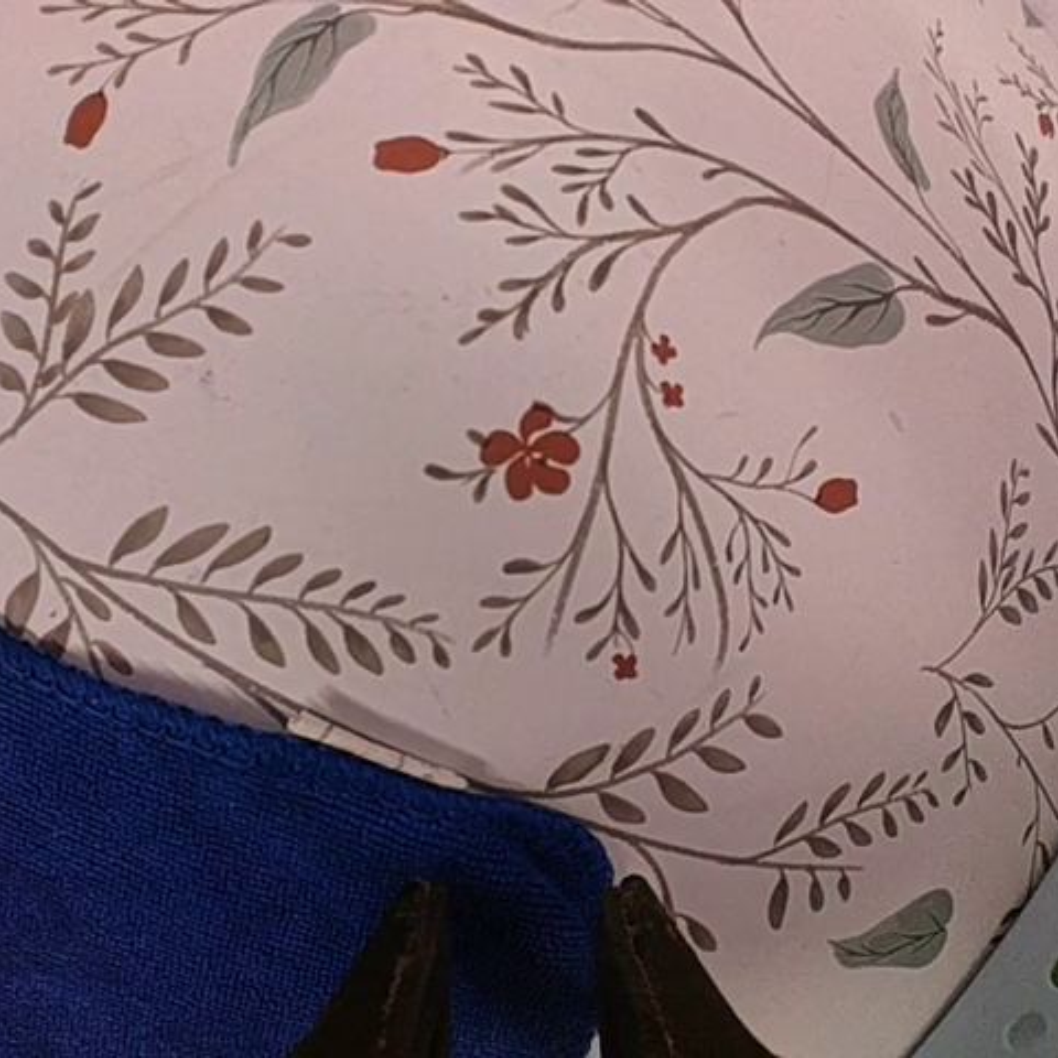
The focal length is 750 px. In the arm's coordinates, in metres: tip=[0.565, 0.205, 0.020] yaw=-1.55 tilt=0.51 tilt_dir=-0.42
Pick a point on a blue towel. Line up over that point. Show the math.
Blue towel: pixel (60, 865)
Spot straight below the gripper: (512, 890)
Gap right in the image ≈ -0.065 m
Gap up in the image ≈ 0.005 m
Image right, in the arm's axes = (cos(yaw), sin(yaw)) = (cos(-1.55), sin(-1.55)) = (0.021, -1.000)
Image up, in the arm's axes = (-sin(yaw), cos(yaw)) = (1.000, 0.021)
Move = gap right × image right + gap up × image up = -0.065 × (0.021, -1.000) + 0.005 × (1.000, 0.021) = (0.004, 0.065) m
Target = tip + move = (0.565, 0.205) + (0.004, 0.065) = (0.569, 0.270) m
Length of the move = √(0.004² + 0.065²) = 0.065 m
Already lined up (within 0.02 m)? 0.065 ≥ 0.02, so no
